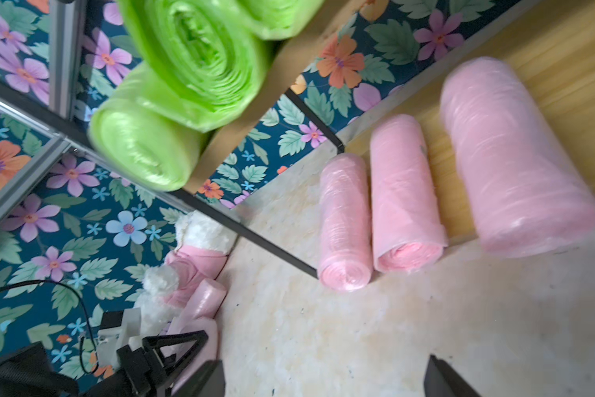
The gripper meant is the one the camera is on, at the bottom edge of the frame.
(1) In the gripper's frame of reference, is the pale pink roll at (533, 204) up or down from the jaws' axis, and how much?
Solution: 1.4 in up
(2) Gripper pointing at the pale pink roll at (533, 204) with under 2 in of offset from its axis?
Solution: no
